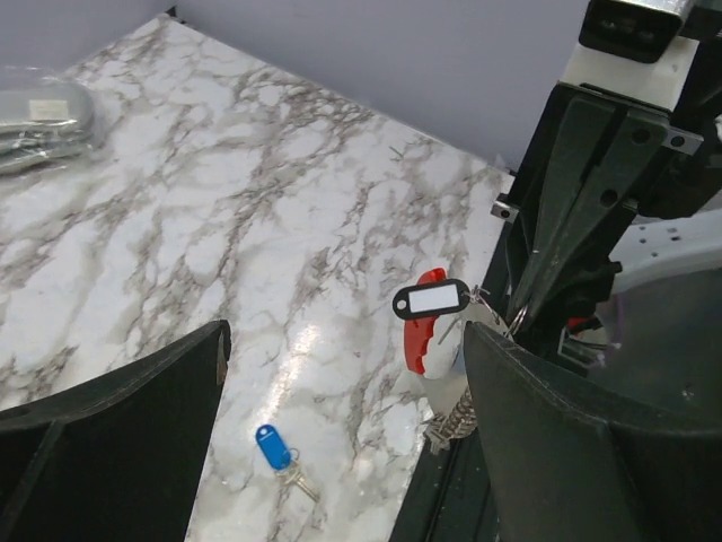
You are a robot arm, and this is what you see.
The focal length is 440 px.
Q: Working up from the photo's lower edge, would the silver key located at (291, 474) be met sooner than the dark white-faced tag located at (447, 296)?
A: Yes.
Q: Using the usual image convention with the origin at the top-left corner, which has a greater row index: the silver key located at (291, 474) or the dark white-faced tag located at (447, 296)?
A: The silver key.
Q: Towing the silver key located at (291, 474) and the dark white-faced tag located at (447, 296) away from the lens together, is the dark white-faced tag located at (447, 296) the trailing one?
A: Yes.
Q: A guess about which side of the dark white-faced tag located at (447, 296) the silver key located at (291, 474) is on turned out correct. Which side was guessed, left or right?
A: Left.
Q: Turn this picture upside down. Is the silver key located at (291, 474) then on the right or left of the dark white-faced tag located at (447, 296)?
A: Right.
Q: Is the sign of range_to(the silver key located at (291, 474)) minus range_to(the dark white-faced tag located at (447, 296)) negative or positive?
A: Positive.
